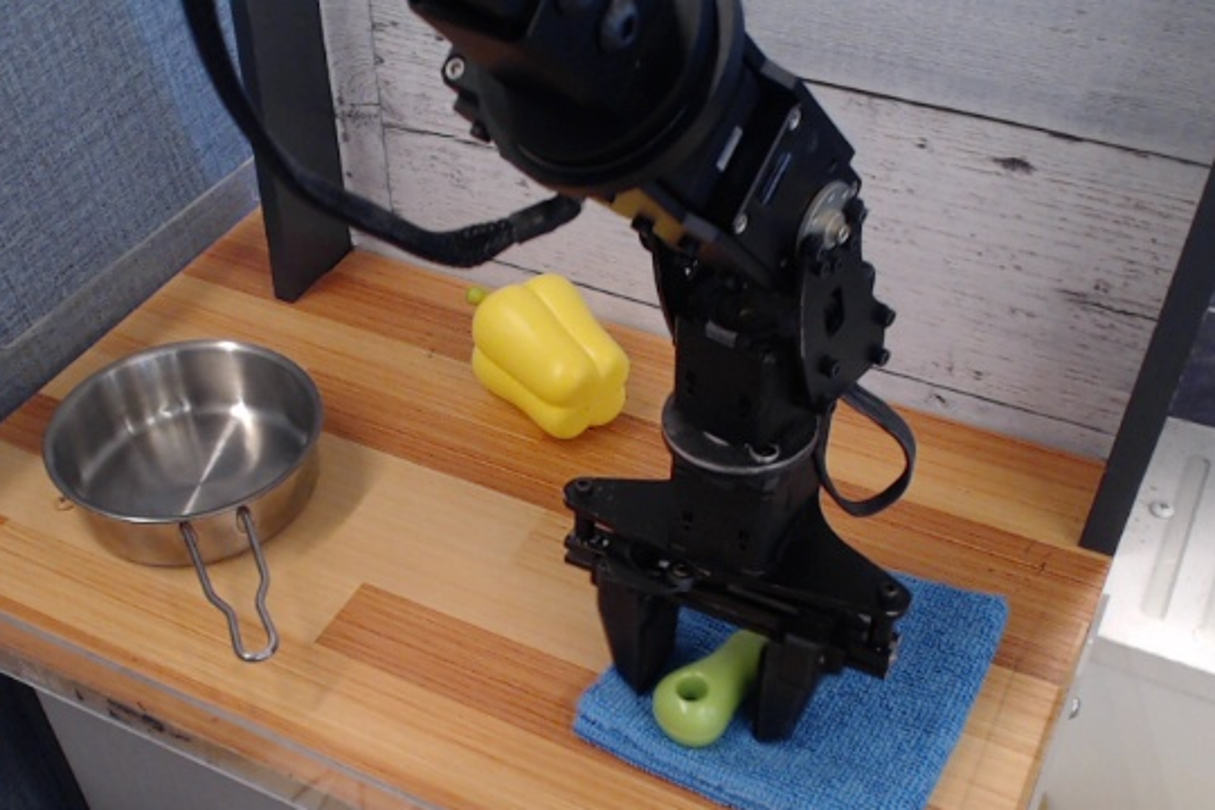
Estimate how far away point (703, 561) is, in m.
0.38
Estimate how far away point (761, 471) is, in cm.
33.7
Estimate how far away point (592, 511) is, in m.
0.39
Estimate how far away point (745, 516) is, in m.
0.36
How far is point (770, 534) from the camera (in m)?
0.36
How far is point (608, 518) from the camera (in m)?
0.39
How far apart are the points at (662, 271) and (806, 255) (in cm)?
4.5
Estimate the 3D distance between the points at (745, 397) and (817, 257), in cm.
4.6
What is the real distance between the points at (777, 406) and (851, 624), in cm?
8.2
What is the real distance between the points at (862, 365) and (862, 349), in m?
0.006
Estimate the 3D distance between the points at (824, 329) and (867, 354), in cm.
3.1
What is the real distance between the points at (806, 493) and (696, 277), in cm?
7.8
